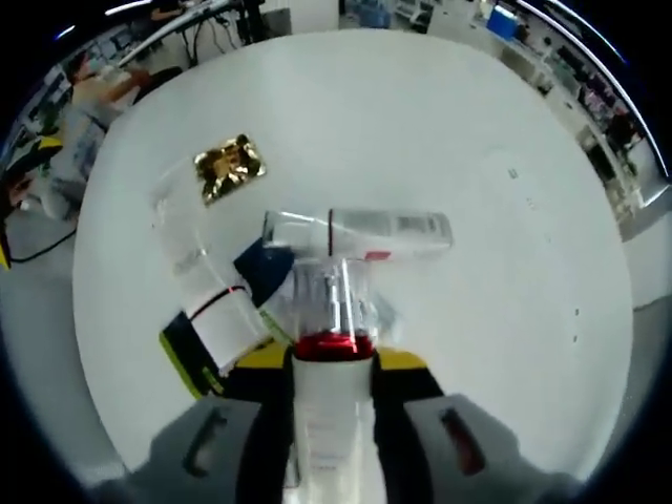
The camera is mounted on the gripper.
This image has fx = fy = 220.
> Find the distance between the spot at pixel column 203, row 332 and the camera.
11.1 cm, roughly.
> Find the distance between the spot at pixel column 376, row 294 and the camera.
15.0 cm, roughly.
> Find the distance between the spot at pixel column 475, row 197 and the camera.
17.7 cm, roughly.
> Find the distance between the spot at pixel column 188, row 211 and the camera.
14.2 cm, roughly.
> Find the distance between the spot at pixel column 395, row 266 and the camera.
15.7 cm, roughly.
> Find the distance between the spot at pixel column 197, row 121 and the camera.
20.6 cm, roughly.
